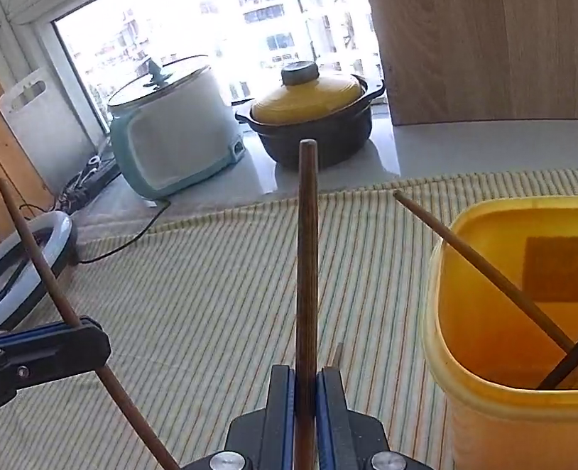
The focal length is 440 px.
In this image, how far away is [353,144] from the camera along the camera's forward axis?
1.772 feet

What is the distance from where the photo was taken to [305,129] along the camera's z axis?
50.4cm

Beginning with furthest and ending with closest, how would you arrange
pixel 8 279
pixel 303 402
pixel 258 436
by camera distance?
pixel 8 279
pixel 303 402
pixel 258 436

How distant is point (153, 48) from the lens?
0.722m

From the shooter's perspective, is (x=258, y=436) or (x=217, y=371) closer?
(x=258, y=436)

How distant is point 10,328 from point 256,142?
447mm

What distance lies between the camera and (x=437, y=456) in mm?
240

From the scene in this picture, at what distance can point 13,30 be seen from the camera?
0.656 meters

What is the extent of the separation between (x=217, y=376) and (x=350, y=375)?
0.361 ft

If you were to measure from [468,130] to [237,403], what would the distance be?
447 millimetres

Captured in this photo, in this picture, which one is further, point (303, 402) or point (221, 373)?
point (221, 373)

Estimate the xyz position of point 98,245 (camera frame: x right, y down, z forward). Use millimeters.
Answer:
(-256, 11, 548)

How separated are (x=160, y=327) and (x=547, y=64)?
0.562m

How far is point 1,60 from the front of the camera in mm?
658

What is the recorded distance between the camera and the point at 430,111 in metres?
0.564

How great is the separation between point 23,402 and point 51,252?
0.628ft

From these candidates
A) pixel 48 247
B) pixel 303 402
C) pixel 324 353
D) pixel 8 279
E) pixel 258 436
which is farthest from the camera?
pixel 8 279

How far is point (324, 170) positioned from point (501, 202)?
1.169 ft

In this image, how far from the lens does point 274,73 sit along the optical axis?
2.312 feet

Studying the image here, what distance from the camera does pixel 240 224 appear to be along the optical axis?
497mm

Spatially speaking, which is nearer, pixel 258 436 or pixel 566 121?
pixel 258 436

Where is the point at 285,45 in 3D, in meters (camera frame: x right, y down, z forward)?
(-0.006, -0.311, 0.667)

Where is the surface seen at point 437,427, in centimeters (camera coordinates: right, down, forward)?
(9.8, 12.6, 25.6)
